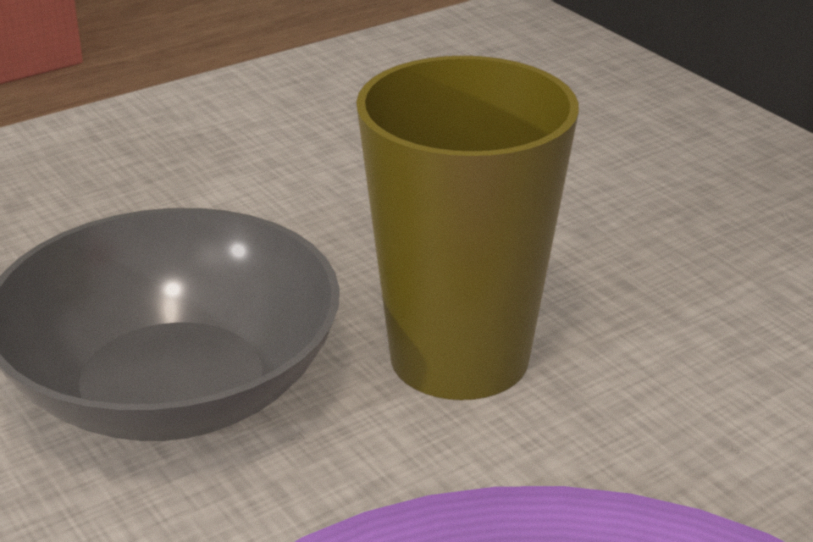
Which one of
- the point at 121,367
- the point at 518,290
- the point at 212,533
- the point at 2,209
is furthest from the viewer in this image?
the point at 2,209

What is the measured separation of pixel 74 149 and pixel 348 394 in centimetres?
23.3

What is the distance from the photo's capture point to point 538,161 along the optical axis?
45.4 cm

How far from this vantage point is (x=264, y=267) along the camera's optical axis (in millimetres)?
544

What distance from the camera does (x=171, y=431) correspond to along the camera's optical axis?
0.46 m

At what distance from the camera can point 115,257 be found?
1.792 feet

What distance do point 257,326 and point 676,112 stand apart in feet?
0.91

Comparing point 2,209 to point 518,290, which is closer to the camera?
point 518,290

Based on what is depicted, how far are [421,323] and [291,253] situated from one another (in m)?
0.07

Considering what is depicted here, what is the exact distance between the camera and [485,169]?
0.45 meters

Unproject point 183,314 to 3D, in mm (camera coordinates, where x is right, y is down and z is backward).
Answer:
(-87, 17, -547)

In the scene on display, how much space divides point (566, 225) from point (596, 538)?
208 mm

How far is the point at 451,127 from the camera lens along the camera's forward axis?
1.695 ft

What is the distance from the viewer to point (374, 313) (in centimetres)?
55.9

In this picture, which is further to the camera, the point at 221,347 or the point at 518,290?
the point at 221,347

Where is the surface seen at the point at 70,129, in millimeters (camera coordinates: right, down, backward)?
(-165, -70, -690)

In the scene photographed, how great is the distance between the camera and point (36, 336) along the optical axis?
0.52m
